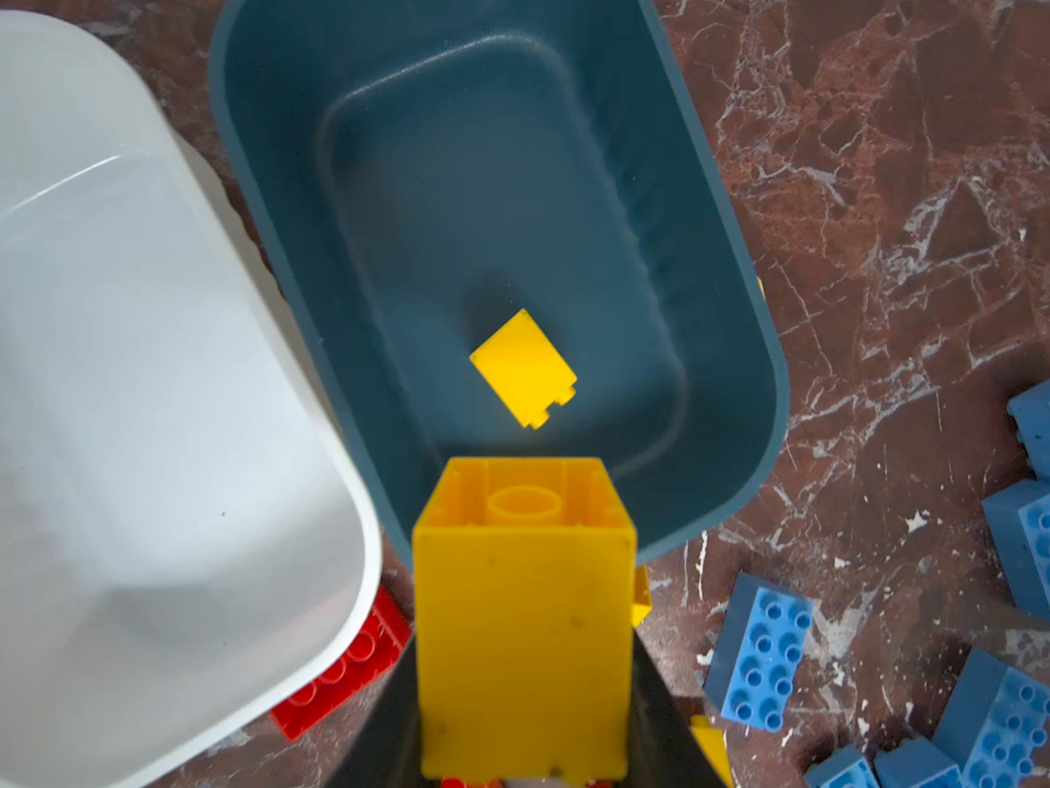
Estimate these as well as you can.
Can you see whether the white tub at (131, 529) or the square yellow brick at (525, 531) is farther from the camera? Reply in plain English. Of the white tub at (131, 529) and the square yellow brick at (525, 531), the one sitting further away is the white tub.
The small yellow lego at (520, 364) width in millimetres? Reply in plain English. The small yellow lego at (520, 364) has a width of 32 mm.
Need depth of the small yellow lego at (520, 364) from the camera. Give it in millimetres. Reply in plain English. The small yellow lego at (520, 364) sits 199 mm from the camera.
